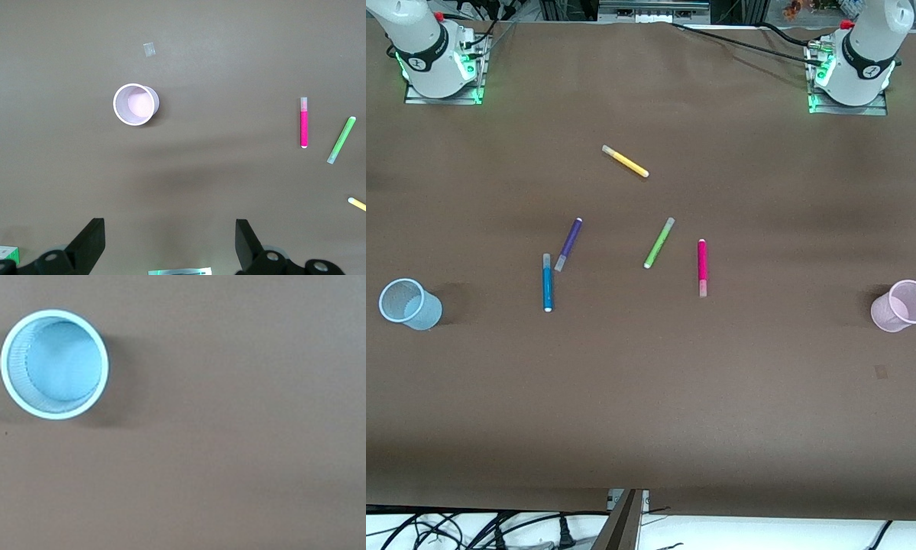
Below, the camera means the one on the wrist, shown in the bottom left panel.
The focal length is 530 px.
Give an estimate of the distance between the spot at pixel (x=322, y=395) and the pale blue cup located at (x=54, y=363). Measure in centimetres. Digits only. 27.5
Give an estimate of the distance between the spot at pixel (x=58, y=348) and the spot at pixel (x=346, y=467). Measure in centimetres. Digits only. 32.4
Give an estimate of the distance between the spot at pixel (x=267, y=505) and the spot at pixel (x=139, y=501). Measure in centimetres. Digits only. 13.8
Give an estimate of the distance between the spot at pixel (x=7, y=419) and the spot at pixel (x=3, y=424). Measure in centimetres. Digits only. 0.6
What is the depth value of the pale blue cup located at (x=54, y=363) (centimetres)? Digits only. 53.6
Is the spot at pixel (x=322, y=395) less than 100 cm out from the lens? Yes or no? Yes.
